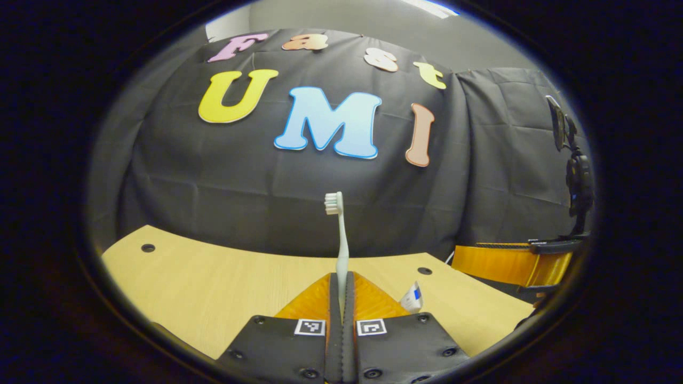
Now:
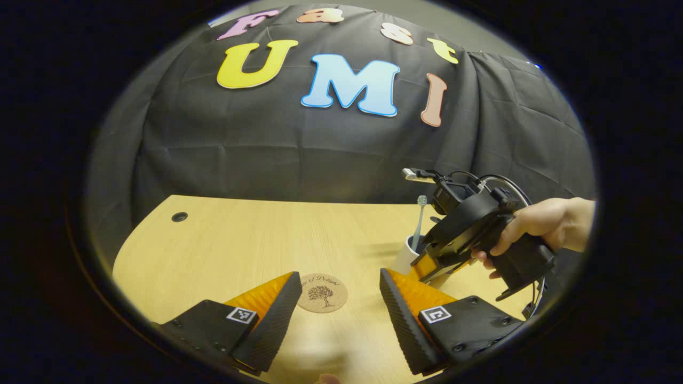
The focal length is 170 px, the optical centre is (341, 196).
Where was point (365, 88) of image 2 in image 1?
[343, 126]
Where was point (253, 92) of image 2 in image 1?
[229, 128]
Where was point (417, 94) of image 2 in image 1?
[400, 130]
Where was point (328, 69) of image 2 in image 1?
[305, 105]
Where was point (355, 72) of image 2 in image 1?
[333, 108]
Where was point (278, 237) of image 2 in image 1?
[231, 291]
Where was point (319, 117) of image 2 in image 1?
[292, 160]
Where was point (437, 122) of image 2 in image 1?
[425, 162]
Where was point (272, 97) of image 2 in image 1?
[246, 137]
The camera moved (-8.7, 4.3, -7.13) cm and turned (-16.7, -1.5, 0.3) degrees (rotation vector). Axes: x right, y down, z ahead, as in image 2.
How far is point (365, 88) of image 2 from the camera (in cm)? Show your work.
Same point in image 1: (343, 126)
Lens distortion: too large to triangulate
Depth by eye ≈ 63.2 cm
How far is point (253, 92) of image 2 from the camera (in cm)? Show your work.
Same point in image 1: (229, 128)
Lens distortion: too large to triangulate
Depth by eye ≈ 53.3 cm
